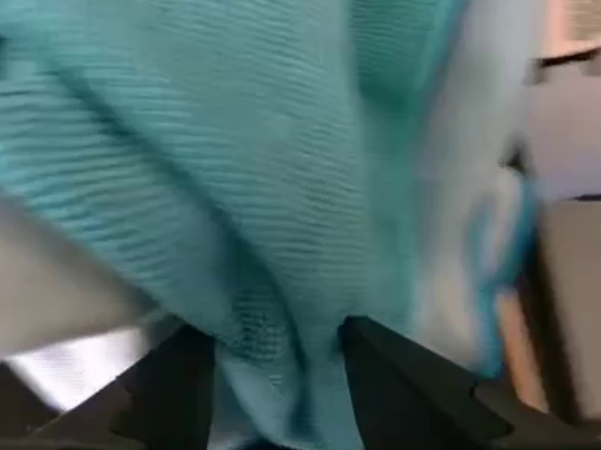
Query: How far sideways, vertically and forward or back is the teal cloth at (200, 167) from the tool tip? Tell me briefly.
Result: The teal cloth at (200, 167) is 16 mm to the left, 39 mm up and 9 mm back.
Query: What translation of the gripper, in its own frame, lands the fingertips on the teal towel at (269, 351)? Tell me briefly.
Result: That's 3 mm to the left, 1 mm down and 5 mm back.
